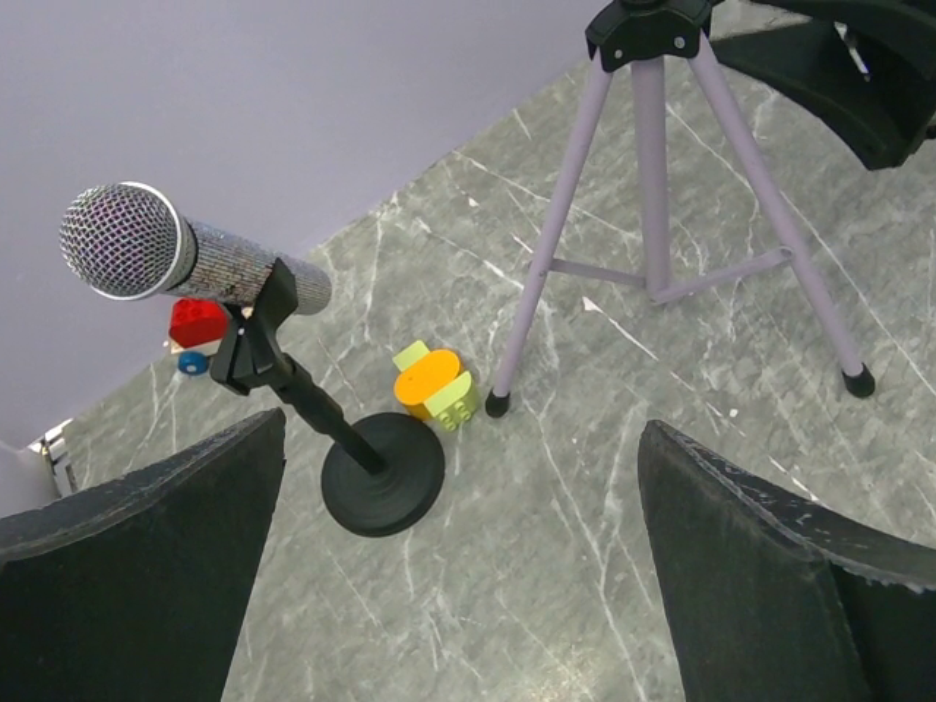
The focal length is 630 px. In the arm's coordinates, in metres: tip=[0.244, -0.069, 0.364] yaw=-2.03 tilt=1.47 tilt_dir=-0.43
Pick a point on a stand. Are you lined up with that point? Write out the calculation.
Stand: at (644, 29)
Going straight down, the gripper lands at: (606, 652)
Offset right in the image: about 0.071 m
Offset up in the image: about 0.254 m
Image right, in the arm's axes = (cos(yaw), sin(yaw)) = (cos(-2.03), sin(-2.03)) = (-0.443, -0.896)
Image up, in the arm's axes = (-sin(yaw), cos(yaw)) = (0.896, -0.443)
Move = offset right * image right + offset up * image up = 0.071 * (-0.443, -0.896) + 0.254 * (0.896, -0.443) = (0.196, -0.176) m
New position = tip + move = (0.244, -0.069) + (0.196, -0.176) = (0.440, -0.245) m
Length of the move = sqrt(0.196^2 + (-0.176)^2) = 0.263 m
Lined up (within 0.02 m)? 0.263 >= 0.02, so no
